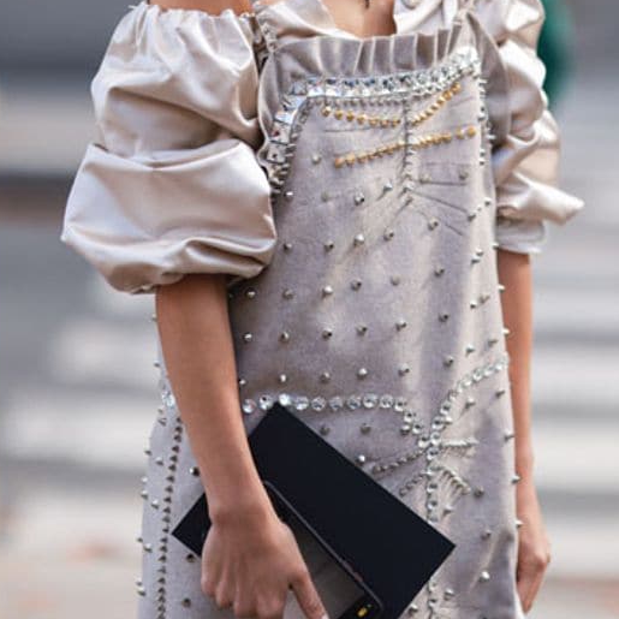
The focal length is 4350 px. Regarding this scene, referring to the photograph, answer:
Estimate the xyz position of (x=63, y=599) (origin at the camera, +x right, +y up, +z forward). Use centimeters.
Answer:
(-56, -66, 988)

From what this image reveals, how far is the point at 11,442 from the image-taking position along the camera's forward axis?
13100 millimetres

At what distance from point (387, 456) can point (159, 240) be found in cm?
44

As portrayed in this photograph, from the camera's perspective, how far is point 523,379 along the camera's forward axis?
550 centimetres

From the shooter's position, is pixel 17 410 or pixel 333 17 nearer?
pixel 333 17

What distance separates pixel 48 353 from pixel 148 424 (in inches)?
58.1

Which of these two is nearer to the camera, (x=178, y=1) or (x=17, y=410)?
(x=178, y=1)

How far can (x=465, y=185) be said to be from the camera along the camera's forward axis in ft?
16.9

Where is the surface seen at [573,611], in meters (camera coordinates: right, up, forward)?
(0.66, -0.75, 10.80)

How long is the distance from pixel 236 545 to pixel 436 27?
70 cm

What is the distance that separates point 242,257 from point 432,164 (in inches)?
13.6

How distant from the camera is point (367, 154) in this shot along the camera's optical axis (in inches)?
197

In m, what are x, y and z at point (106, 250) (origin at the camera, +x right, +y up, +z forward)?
(-0.22, 0.07, 4.81)

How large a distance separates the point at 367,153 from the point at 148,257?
1.16 ft

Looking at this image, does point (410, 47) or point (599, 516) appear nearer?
point (410, 47)

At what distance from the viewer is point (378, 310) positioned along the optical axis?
502 centimetres

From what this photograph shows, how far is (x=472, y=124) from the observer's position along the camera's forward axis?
5184 millimetres

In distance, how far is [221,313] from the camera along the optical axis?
4.88m

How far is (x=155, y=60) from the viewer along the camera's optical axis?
4.80 metres

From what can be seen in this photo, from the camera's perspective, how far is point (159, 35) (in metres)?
4.82

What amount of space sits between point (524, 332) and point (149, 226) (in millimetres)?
836
